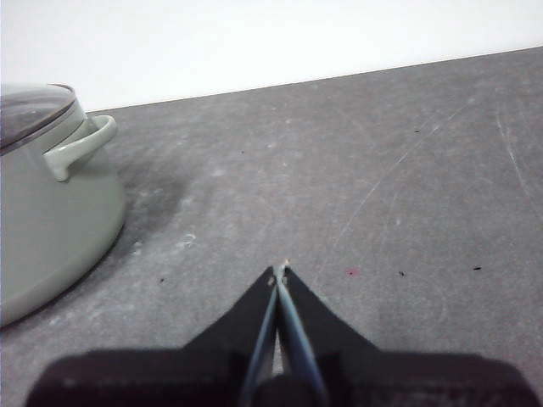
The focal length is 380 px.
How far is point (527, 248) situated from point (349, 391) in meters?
0.290

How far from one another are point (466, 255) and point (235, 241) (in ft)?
0.632

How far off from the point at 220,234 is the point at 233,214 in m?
0.032

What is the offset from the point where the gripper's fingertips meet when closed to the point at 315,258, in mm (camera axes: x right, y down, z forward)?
(31, 21, 183)

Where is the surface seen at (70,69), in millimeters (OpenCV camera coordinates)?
(-421, -271, 780)

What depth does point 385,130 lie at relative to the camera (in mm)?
494

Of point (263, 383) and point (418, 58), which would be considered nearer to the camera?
point (263, 383)

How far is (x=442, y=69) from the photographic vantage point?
653 millimetres

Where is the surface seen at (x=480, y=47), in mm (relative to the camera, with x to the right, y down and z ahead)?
(355, -273, 675)

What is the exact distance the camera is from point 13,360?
0.915 ft

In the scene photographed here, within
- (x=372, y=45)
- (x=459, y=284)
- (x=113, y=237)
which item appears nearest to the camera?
(x=459, y=284)

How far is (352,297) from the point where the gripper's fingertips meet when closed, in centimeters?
15.7

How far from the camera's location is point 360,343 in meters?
0.083

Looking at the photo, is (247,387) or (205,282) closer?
(247,387)

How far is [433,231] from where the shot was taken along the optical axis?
1.042 ft

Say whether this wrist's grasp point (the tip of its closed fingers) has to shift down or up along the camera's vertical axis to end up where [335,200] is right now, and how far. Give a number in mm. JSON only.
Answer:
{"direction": "up", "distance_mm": 28}

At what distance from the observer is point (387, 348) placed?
237 millimetres

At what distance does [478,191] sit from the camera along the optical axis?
0.352 meters

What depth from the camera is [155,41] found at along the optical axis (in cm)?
73.3

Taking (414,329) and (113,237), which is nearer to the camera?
(414,329)

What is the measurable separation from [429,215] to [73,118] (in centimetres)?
31.6

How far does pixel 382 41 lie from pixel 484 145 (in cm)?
35.6

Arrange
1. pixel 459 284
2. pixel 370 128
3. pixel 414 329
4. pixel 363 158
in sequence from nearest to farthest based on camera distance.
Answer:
pixel 414 329, pixel 459 284, pixel 363 158, pixel 370 128

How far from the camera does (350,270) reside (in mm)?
298

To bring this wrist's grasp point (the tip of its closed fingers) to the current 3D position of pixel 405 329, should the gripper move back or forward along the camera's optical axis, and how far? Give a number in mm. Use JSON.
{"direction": "forward", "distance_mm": 112}

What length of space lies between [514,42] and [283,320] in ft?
2.469

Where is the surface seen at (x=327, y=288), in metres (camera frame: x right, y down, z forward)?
(0.037, 0.065, 0.286)
